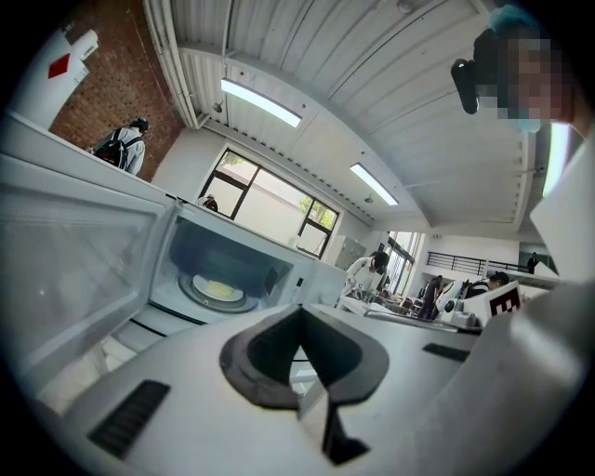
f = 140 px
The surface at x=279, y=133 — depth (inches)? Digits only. 83.6
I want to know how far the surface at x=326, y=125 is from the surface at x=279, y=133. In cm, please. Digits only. 91.7
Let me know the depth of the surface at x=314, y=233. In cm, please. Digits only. 352.2
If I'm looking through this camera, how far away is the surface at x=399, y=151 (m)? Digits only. 1.468
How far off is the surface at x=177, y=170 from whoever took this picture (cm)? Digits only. 210.4
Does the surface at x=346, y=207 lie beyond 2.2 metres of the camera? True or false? True
